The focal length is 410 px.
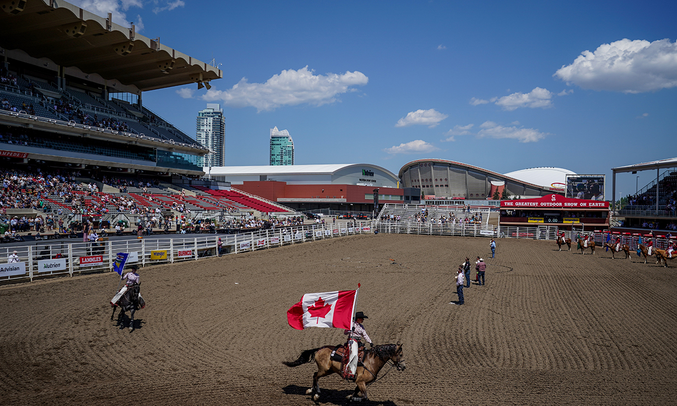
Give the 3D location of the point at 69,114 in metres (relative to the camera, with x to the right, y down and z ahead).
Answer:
(-23.51, -7.74, 35.50)

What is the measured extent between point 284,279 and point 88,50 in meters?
33.4

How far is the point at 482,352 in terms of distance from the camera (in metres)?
9.06

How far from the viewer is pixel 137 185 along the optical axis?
38.8 metres

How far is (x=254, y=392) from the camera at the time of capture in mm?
6895

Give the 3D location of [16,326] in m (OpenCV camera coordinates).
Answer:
(-7.95, 3.05, 10.04)

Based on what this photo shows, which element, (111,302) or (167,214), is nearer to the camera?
(111,302)

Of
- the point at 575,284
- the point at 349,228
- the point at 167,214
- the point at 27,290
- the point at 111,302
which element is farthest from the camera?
the point at 349,228

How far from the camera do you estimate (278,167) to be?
7862cm

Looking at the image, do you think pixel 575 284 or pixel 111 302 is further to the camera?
pixel 575 284

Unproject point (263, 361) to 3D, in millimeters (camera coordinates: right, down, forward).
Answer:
(-1528, 3228, 8281)

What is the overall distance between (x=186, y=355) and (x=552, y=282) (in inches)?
588

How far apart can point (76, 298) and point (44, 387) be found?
686 cm

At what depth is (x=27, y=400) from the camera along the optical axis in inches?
253

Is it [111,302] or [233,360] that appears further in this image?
[111,302]

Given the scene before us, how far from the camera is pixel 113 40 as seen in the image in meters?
34.8

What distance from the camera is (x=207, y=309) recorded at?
12.1m

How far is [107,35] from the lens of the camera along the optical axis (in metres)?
33.9

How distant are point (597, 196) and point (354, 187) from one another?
33682 millimetres

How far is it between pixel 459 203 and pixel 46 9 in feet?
198

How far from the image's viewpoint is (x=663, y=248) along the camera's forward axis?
90.4 feet

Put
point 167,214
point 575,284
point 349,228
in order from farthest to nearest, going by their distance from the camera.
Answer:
point 349,228
point 167,214
point 575,284

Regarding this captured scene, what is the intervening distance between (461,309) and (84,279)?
46.8ft
